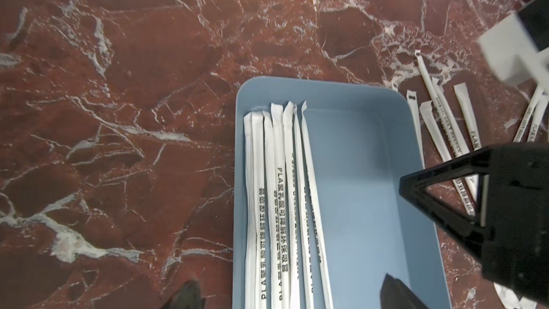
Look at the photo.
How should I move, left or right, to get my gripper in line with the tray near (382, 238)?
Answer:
right
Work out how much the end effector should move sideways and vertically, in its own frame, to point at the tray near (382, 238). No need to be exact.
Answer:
4 inches to the right; 4 inches down
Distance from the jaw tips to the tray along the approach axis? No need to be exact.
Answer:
5 inches
